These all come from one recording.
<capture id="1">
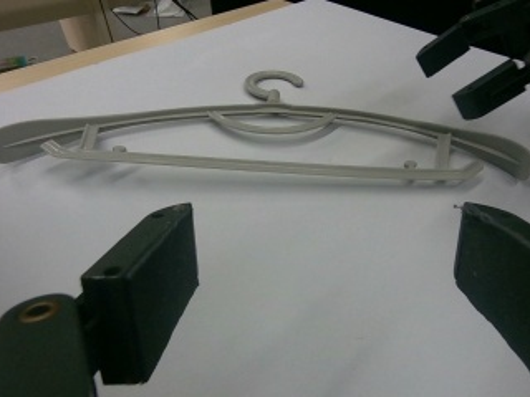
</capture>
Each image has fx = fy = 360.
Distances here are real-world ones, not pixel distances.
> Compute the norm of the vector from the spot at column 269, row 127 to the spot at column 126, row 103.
0.150 metres
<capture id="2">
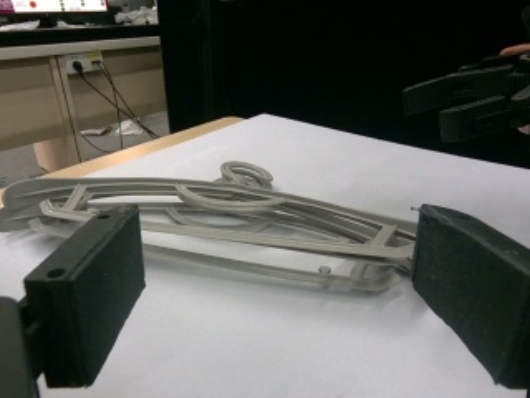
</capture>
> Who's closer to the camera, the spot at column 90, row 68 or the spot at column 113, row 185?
the spot at column 113, row 185
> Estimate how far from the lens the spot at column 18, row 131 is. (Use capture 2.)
1.457 metres
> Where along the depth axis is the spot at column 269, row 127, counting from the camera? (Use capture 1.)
0.315 metres
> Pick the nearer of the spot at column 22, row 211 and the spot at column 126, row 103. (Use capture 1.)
the spot at column 22, row 211
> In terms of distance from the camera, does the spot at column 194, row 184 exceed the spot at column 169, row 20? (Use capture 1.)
no
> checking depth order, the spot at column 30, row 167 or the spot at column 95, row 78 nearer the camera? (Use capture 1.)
the spot at column 30, row 167
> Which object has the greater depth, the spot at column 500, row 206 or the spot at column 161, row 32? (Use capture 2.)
the spot at column 161, row 32
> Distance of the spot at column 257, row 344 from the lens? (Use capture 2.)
0.245 metres
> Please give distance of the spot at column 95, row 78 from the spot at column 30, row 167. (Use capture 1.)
0.152 metres
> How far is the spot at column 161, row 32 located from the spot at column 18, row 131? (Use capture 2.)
0.741 metres
